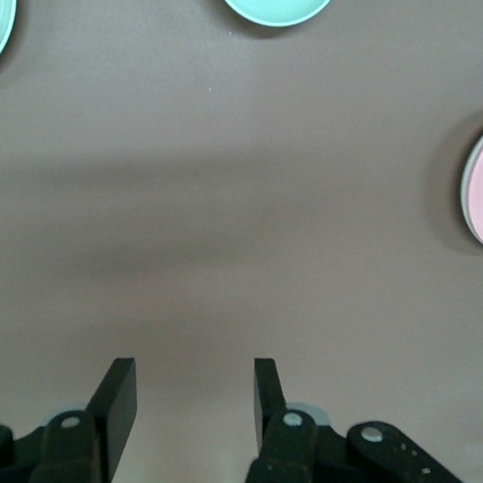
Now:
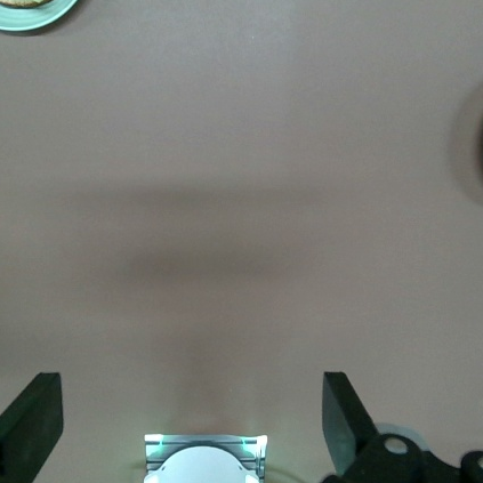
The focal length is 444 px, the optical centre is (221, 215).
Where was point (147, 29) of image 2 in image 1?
[87, 84]
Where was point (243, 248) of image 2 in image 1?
[211, 317]
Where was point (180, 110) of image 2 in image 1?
[131, 173]
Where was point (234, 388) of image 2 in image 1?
[209, 463]
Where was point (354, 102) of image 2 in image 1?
[324, 153]
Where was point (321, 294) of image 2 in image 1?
[298, 356]
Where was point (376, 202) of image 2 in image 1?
[351, 257]
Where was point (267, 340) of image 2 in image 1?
[243, 410]
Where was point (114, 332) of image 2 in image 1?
hidden
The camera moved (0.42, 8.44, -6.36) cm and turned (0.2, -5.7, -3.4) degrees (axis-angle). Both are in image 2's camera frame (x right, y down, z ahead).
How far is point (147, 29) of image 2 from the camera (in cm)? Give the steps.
Match in image 1: (87, 84)
Lens distortion: small
Corrected for the turn = (87, 84) rotated by (-0.2, 5.7, 3.4) degrees = (142, 83)
Parallax in y = 83 - 29 = 54 px
Pixels from centre = 83 - 215 = -132 px
Depth = (focal length × move down - pixels from centre × move ahead) / parallax = (444 × 8.44 - (-132) × (-6.36)) / 54 = (3747.36 - 839.52) / 54 = 2907.84 / 54 = 53.8 cm
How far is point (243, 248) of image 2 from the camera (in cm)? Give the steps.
Match in image 1: (211, 317)
Lens distortion: small
Corrected for the turn = (211, 317) rotated by (-0.2, 5.7, 3.4) degrees = (249, 319)
Parallax in y = 319 - 248 = 71 px
Pixels from centre = 319 - 215 = 104 px
Depth = (focal length × move down - pixels from centre × move ahead) / parallax = (444 × 8.44 - 104 × (-6.36)) / 71 = (3747.36 - (-661.44)) / 71 = 4408.8 / 71 = 62.1 cm
